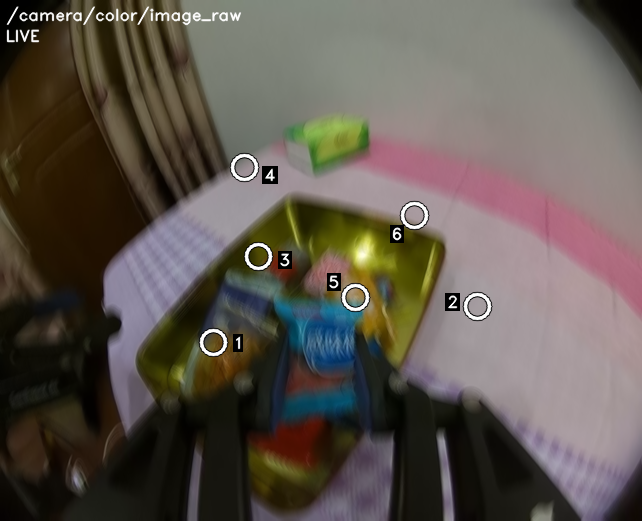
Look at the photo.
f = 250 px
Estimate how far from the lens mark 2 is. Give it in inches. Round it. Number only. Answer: 8
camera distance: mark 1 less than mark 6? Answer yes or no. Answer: yes
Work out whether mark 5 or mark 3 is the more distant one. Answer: mark 3
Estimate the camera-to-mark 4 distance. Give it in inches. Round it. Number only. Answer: 18
